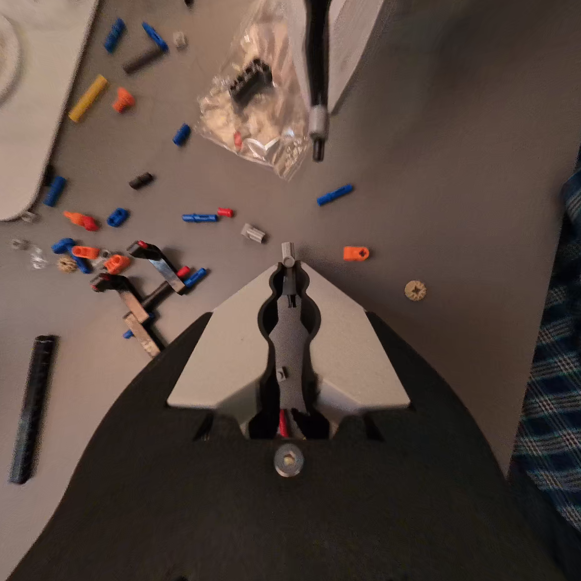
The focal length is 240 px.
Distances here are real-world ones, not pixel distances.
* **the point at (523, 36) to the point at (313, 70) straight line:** 17.6cm
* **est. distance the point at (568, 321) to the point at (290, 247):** 18.5cm
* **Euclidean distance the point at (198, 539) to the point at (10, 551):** 26.8cm
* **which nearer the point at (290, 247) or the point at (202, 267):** the point at (290, 247)
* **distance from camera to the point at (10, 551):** 17.2cm
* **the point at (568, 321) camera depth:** 15.7cm
